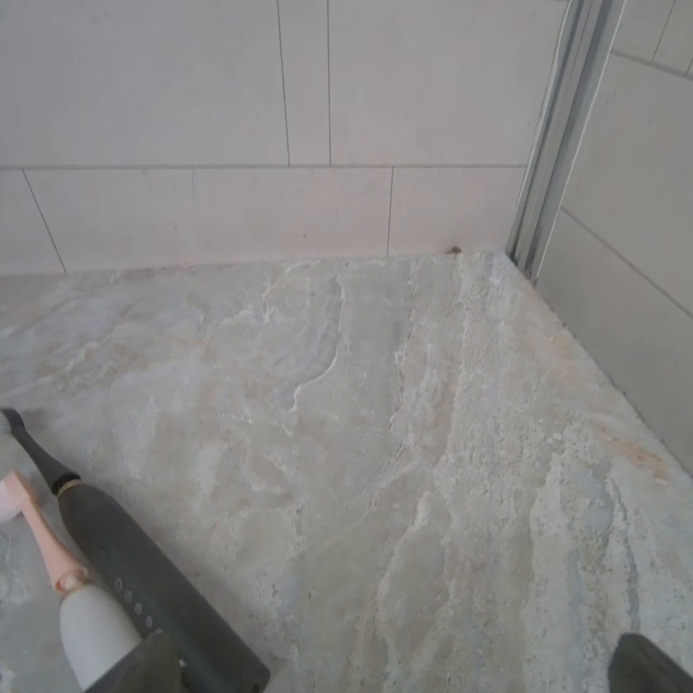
Prompt: left/right distance from the fingertips to the dark grey toothbrush at 149,598
Say it as you would aloud.
Response: Left by eleven centimetres.

Prompt: Ignoring left-right and up-down, how far ahead of the fingers along the gripper's axis is the dark grey toothbrush at 149,598? Say it as you would aloud.
Response: Seven centimetres.

